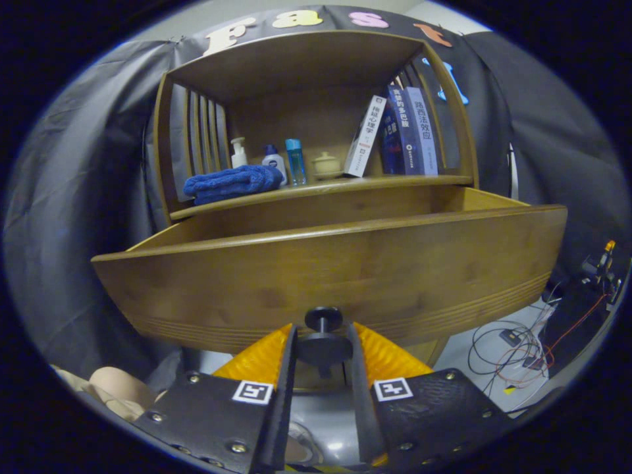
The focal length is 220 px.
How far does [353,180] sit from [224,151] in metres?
0.438

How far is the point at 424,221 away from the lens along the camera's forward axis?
0.397ft

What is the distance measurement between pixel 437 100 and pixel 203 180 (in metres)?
0.516

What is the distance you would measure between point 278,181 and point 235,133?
0.362 metres

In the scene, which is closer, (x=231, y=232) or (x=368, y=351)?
(x=368, y=351)

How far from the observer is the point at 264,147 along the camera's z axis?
0.614 meters

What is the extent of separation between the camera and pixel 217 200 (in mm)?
370

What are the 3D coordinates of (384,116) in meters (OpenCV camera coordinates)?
(0.171, -0.362, 0.456)

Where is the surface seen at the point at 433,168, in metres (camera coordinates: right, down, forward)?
(0.252, -0.173, 0.396)

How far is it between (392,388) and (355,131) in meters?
0.697

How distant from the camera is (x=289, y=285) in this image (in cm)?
14.0

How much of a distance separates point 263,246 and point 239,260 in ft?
0.070

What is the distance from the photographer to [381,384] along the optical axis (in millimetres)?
61

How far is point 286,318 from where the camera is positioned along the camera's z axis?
15.0cm

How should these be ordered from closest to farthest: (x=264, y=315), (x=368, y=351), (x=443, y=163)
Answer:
1. (x=368, y=351)
2. (x=264, y=315)
3. (x=443, y=163)

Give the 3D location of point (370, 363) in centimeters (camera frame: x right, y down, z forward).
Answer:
(2.7, 7.1, 8.6)

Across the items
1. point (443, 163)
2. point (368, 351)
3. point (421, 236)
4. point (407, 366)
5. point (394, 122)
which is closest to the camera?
point (407, 366)

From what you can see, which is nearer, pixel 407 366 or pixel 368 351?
pixel 407 366

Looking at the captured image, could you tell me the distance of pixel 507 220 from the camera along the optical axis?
115 millimetres

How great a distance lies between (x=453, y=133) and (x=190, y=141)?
55.5cm

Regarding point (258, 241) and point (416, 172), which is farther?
point (416, 172)

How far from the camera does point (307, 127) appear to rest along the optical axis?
59.0cm

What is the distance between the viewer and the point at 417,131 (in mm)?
375
